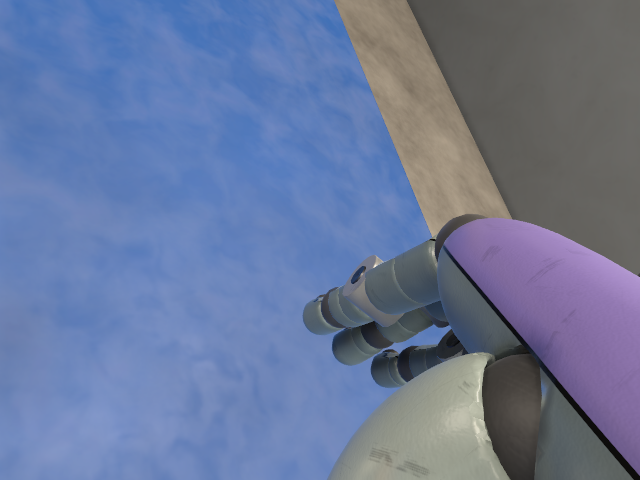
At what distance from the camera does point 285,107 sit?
636 mm

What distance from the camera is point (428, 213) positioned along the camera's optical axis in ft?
7.67

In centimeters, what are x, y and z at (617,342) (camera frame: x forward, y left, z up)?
(7.1, -3.7, -1.3)

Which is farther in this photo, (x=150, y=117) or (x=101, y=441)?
(x=150, y=117)

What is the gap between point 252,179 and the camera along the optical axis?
0.54m

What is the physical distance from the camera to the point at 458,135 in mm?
2910

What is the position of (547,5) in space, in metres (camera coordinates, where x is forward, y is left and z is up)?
(2.745, -1.095, 1.128)

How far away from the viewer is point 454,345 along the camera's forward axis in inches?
6.92

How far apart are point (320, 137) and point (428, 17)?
9.629 ft

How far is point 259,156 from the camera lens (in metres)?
0.57

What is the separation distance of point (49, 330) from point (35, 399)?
0.04m

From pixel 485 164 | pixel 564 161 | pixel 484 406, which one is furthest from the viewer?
pixel 485 164

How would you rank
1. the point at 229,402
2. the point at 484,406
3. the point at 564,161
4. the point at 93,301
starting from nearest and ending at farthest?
the point at 484,406 < the point at 93,301 < the point at 229,402 < the point at 564,161

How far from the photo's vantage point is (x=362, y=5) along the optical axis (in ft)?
9.69

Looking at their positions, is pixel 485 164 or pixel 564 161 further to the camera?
pixel 485 164

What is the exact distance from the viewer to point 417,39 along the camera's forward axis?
126.11 inches

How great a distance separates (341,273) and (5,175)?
30.0cm

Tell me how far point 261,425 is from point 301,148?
1.013 ft

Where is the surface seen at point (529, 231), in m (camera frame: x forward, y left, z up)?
(0.109, -0.040, 0.002)

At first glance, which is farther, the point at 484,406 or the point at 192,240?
the point at 192,240

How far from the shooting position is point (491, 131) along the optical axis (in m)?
2.93

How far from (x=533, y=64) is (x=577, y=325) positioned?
3.01 metres

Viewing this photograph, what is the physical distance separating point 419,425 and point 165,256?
0.38 meters
